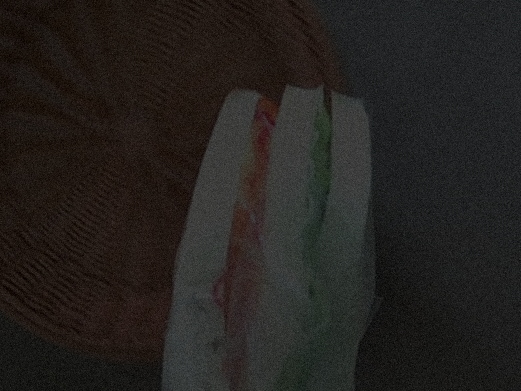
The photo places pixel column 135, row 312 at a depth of 42.8 centimetres.
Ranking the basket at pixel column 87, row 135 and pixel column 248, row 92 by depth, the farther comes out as the basket at pixel column 87, row 135.
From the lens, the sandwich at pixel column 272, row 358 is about 12.3 centimetres away.
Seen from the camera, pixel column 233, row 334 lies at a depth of 12.7 centimetres.
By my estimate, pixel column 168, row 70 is 43.5 centimetres from the camera.
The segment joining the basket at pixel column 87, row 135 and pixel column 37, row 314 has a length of 13.0 centimetres.
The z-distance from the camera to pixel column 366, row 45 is 41.1 centimetres.
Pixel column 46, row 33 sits 44.7 centimetres from the camera.
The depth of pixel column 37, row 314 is 42.1 centimetres.
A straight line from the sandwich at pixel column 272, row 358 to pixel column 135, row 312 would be 32.0 centimetres long.
